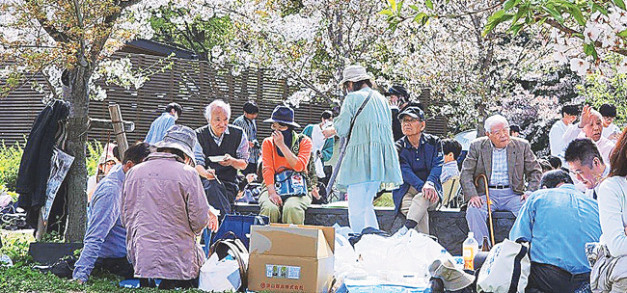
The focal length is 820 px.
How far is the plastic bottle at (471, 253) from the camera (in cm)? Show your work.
Endpoints: (471, 231), (471, 270)
Actual size: about 33.6 cm
Size in pixels = 270 - 231 = 39 px
Distance = focal length * actual size / size in pixels = 820 * 33.6 / 39 = 706.5 cm
